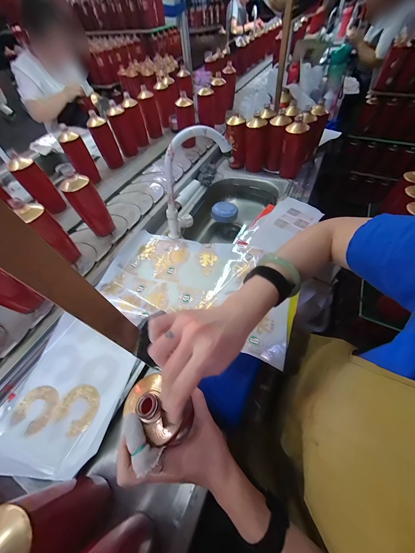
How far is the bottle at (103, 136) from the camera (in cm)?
88.0
